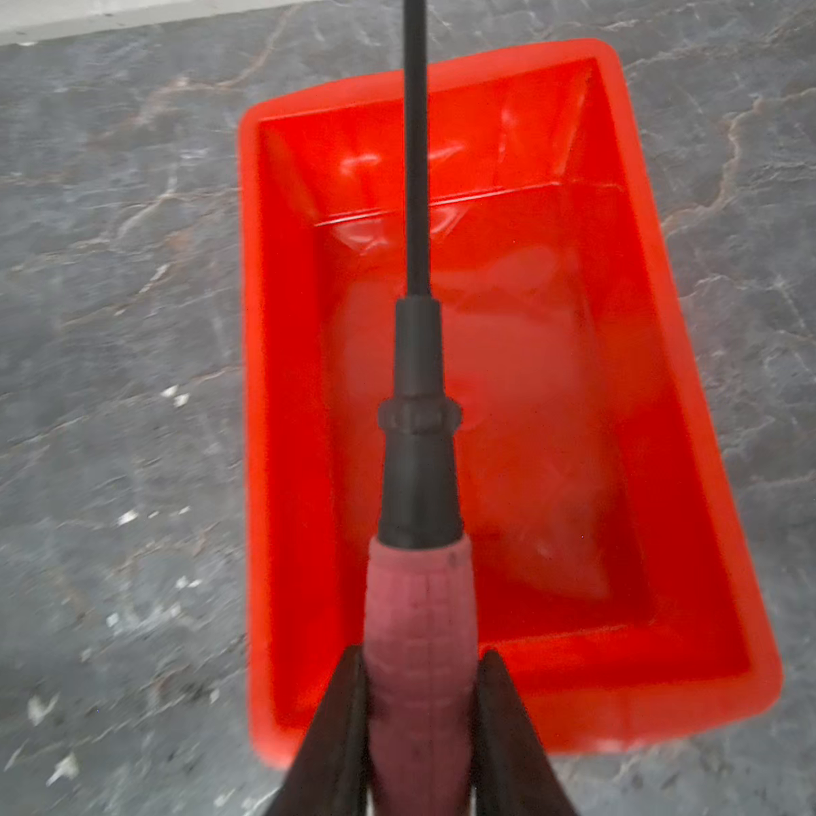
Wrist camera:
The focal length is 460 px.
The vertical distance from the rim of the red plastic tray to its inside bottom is 0.058 m.
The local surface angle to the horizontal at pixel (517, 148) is 90 deg.
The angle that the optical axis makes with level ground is 74 deg.
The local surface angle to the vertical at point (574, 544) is 90 deg.
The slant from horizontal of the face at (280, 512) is 86 deg.
